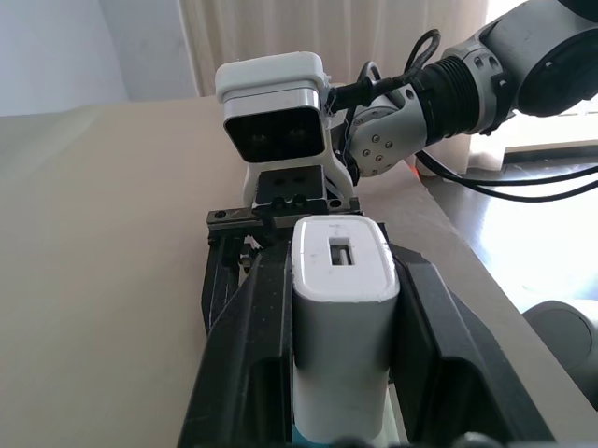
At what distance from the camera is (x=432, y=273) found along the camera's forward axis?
0.079 m

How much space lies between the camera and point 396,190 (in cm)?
31.3

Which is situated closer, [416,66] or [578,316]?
[416,66]

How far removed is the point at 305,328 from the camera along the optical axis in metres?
0.075

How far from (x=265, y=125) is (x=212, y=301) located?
0.263 feet

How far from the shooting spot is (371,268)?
0.256ft

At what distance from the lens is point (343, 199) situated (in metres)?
0.201

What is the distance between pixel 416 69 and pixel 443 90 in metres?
0.024

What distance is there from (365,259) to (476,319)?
24mm

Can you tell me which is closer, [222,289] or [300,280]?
[300,280]

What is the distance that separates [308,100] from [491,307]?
0.149 meters

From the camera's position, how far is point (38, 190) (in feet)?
1.261

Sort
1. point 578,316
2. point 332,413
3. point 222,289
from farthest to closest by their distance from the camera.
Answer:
point 578,316 → point 222,289 → point 332,413

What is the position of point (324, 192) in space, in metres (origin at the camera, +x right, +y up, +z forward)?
(0.012, 0.015, 0.181)

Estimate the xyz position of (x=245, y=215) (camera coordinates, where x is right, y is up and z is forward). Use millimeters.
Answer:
(-27, 5, 186)

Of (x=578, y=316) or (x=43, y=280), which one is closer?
(x=43, y=280)

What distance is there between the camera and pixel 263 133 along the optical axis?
16.2 centimetres

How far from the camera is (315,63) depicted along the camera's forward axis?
14.7cm

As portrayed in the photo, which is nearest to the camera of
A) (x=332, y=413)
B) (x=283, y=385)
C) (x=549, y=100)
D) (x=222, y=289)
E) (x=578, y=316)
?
(x=283, y=385)

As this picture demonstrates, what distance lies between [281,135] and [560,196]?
23.8 cm

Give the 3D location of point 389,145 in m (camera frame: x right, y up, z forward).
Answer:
(0.064, 0.057, 0.265)

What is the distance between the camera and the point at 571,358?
292mm
